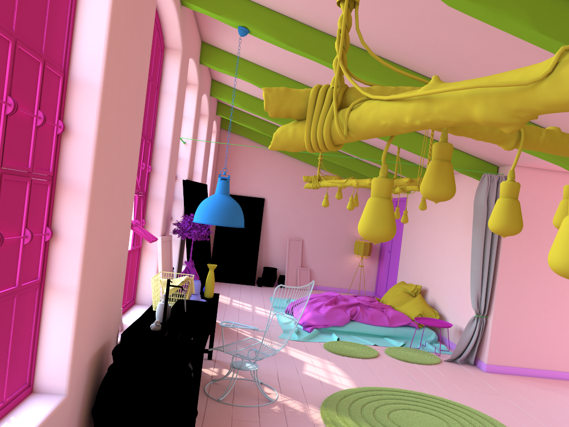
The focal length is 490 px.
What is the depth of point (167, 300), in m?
4.228
